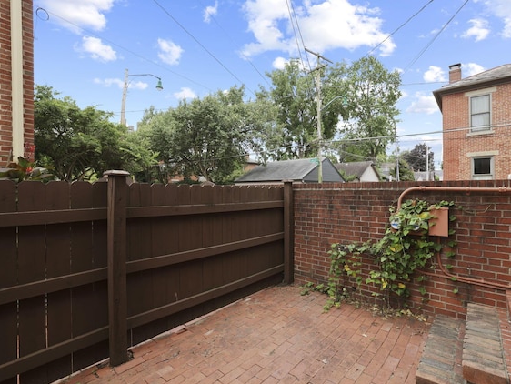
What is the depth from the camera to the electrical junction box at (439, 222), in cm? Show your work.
Edges: (439, 207), (439, 237)
Physical size across the view ≈ 31.1 cm
Apparent size = 237 - 207 = 30 px
Focal length ≈ 260 px
Depth = focal length · physical size / apparent size = 260 · 31.1 / 30 = 269.5 cm
